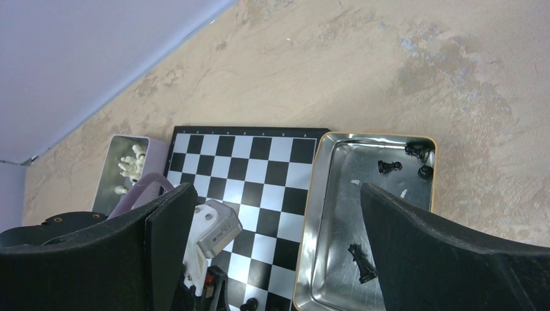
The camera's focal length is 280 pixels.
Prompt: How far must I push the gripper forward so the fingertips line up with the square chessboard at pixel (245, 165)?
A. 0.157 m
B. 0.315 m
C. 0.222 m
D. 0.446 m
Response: A

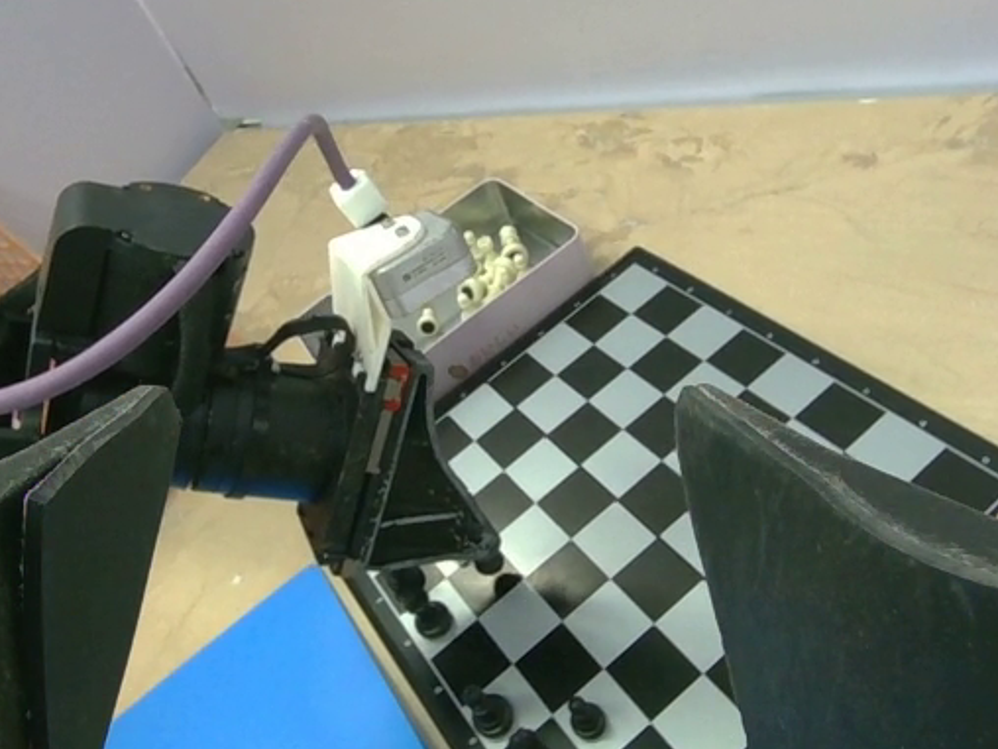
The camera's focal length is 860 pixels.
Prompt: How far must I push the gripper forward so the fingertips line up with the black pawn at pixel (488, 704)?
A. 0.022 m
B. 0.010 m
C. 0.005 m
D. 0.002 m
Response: A

